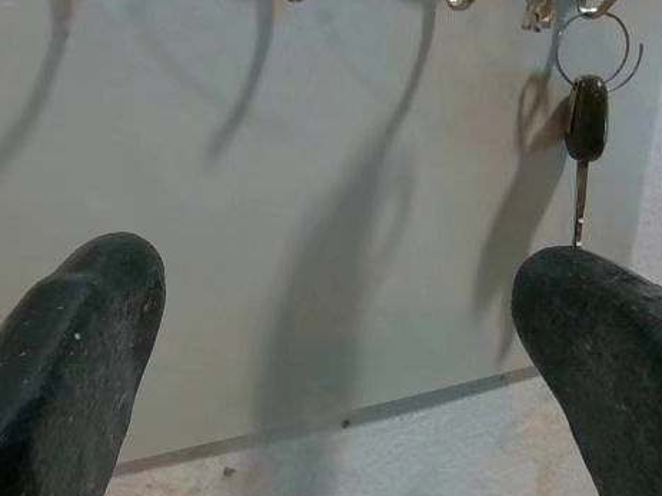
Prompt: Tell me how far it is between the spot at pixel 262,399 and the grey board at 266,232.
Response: 72 millimetres

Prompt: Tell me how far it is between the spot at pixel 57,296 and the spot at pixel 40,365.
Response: 13 millimetres

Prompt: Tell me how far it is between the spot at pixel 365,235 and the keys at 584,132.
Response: 99 millimetres

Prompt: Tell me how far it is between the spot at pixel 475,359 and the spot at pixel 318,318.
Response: 89 millimetres

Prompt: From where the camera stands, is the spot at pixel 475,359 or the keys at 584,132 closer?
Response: the keys at 584,132

